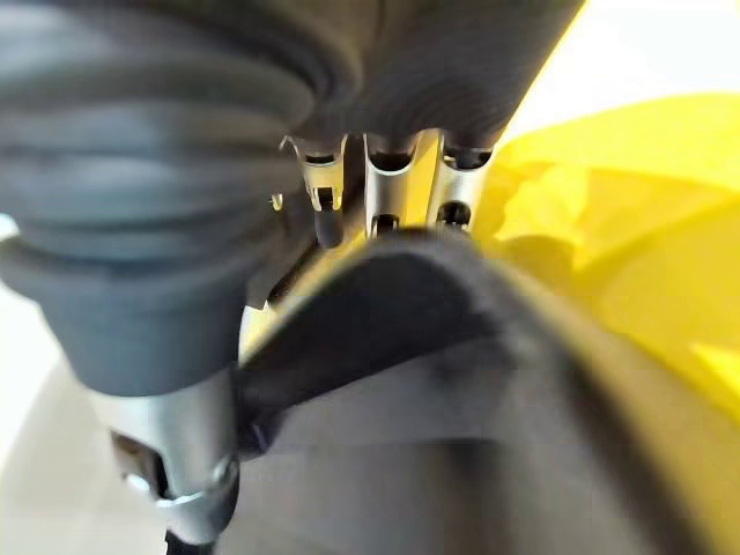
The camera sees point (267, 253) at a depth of 7 centimetres.
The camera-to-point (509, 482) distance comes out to 9 centimetres.
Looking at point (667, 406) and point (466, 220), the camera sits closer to point (667, 406).
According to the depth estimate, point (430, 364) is 10 centimetres from the camera.
